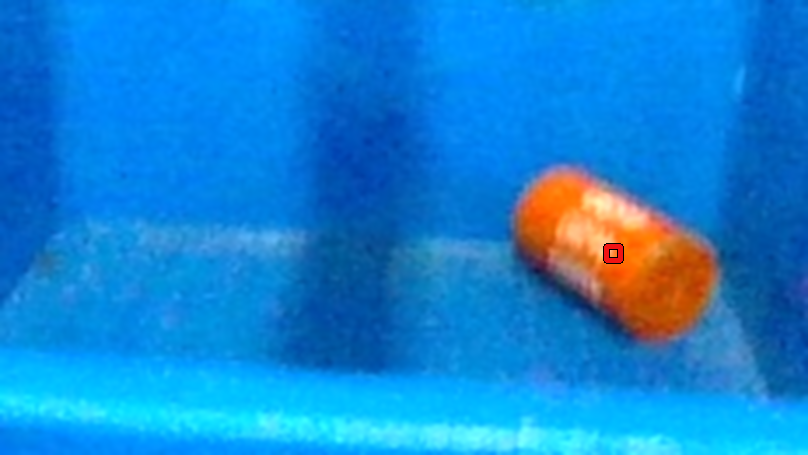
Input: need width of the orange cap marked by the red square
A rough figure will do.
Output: 0.05 metres
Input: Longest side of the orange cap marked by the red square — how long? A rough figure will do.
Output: 0.09 metres
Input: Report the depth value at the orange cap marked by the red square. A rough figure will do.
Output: 0.55 metres
